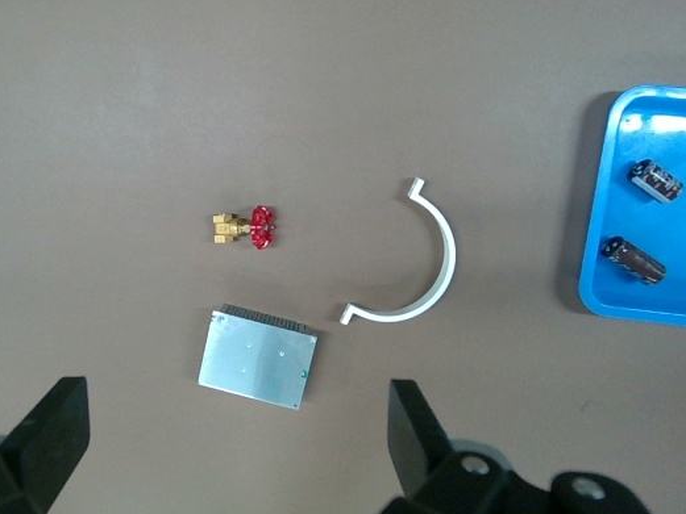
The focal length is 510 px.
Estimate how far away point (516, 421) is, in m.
0.637
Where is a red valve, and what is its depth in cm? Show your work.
Position in the image: (261, 216)
Edges: (262, 205), (262, 249)
Apparent size = 249 - 205 = 44 px
Real size ~ 5.1 cm
Depth = focal length * real size / apparent size = 510 * 5.1 / 44 = 59.1 cm
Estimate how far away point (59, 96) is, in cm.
64.6
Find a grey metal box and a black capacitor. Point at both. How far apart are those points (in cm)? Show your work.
Grey metal box: pixel (258, 354), depth ~ 62.2 cm
Black capacitor: pixel (618, 249), depth ~ 57.7 cm
Gap across the image ~ 43.1 cm
Depth gap = 62.2 - 57.7 = 4.5 cm
Distance = sqrt(gap across the image**2 + depth gap**2) = sqrt(43.1**2 + 4.5**2) = 43.3 cm
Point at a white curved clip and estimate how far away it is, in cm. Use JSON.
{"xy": [416, 308], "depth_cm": 61.3}
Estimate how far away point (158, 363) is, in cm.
67.5
